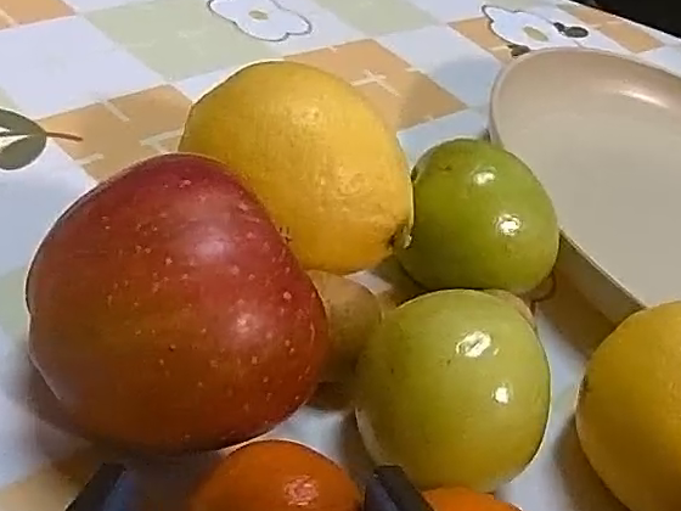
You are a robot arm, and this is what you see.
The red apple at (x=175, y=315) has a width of 5.5 cm.
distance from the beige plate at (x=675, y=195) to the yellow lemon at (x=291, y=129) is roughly 20.2 cm
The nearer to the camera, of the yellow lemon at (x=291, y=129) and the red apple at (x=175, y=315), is the red apple.
